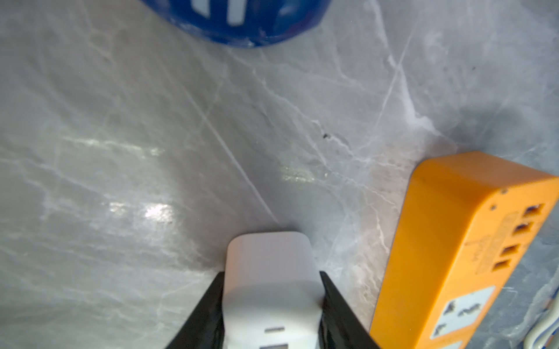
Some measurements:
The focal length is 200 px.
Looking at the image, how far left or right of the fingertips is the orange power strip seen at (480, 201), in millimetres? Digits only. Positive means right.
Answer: 83
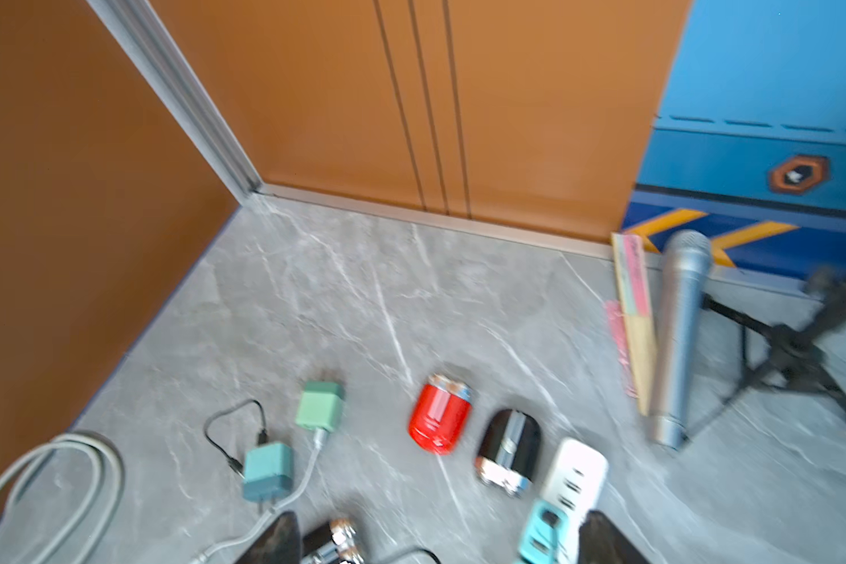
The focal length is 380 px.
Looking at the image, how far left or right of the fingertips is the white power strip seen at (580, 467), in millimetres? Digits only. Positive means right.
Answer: 123
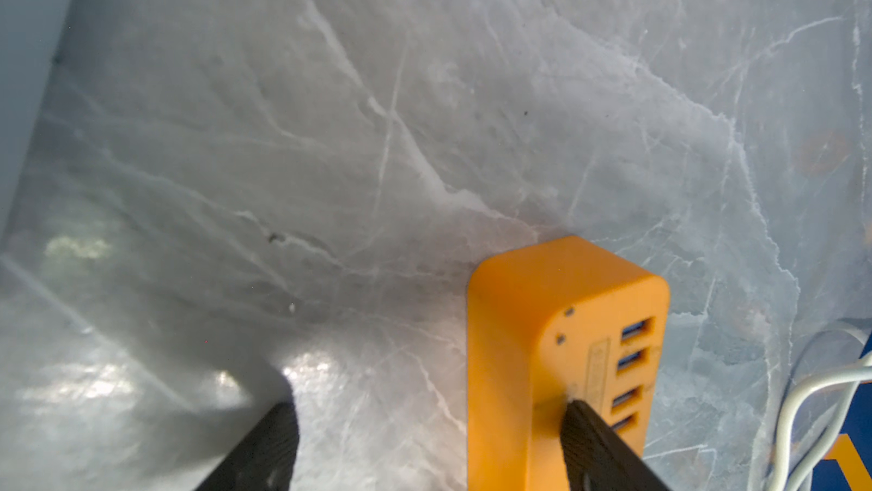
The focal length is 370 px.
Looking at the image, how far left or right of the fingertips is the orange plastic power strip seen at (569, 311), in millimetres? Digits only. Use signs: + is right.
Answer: 32
